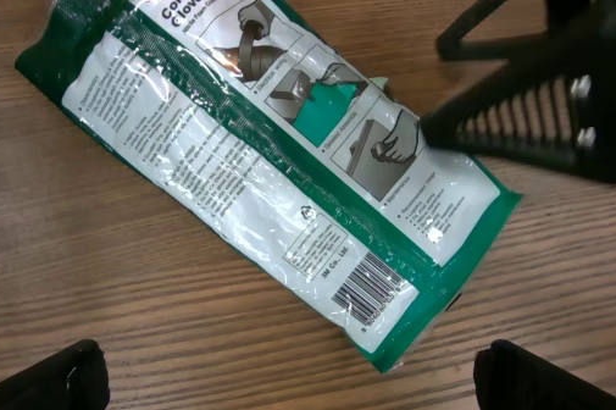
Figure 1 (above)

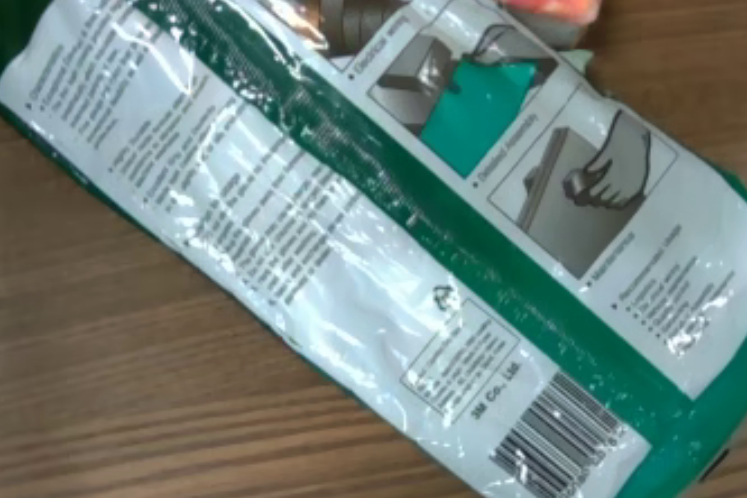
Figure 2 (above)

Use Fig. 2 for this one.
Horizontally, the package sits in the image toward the right.
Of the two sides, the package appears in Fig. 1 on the left.
